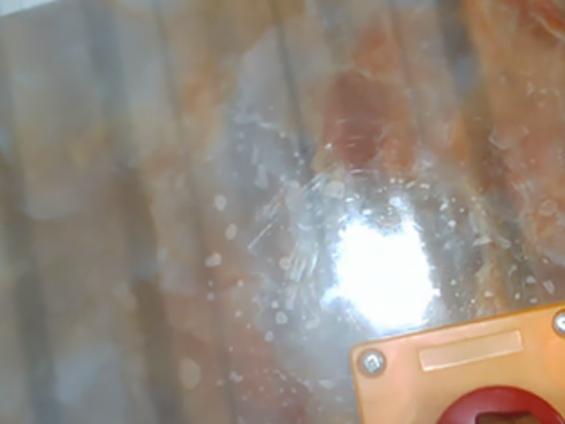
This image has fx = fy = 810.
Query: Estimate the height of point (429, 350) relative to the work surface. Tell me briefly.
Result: It's 6.5cm up.
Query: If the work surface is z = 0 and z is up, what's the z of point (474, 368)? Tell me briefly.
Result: It's 6.5cm up.
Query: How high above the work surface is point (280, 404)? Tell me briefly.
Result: Its height is 0.0cm.
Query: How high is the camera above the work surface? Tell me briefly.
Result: The camera is at 30.7cm.
